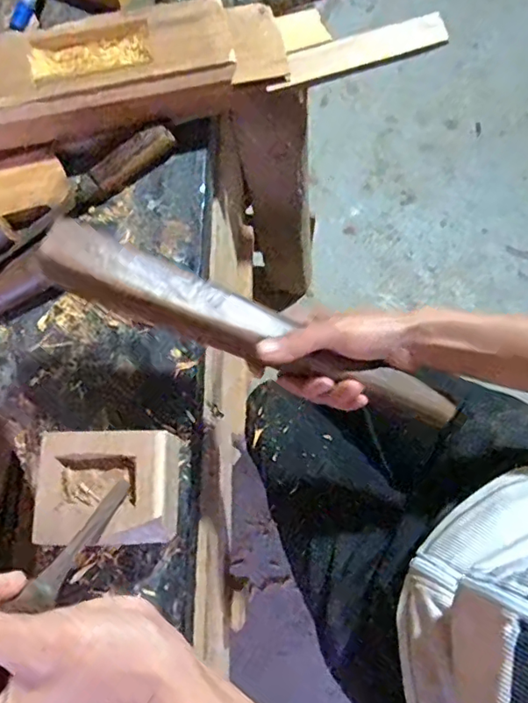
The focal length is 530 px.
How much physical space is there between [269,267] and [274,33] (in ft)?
1.969

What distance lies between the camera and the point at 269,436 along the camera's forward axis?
2.058 feet

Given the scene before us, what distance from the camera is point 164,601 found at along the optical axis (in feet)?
1.434

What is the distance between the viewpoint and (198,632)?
487mm

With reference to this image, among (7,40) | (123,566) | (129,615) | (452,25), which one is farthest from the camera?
(452,25)

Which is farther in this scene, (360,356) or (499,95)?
(499,95)

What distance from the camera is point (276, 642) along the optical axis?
67.9 cm

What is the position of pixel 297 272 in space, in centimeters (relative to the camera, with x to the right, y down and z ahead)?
(6.9, -16.2, 108.2)

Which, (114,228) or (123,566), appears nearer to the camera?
(123,566)

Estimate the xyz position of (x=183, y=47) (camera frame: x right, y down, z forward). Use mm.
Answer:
(-73, -277, 484)

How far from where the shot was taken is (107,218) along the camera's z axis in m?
0.528

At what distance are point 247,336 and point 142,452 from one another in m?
0.122

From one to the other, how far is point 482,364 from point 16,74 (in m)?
0.478

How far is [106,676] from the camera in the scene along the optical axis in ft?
0.781

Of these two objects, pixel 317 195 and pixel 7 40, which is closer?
pixel 7 40

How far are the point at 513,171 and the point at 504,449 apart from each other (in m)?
1.044

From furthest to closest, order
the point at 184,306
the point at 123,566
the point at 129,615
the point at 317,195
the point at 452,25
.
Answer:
the point at 452,25 > the point at 317,195 > the point at 123,566 > the point at 184,306 > the point at 129,615

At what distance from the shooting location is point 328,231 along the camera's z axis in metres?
1.229

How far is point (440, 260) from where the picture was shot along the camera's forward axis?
1.207 m

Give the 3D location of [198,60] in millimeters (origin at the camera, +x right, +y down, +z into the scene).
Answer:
(-59, -263, 480)

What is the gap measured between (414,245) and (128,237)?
859mm

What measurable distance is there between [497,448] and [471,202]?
36.32 inches

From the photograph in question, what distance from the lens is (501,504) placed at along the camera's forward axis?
396 millimetres
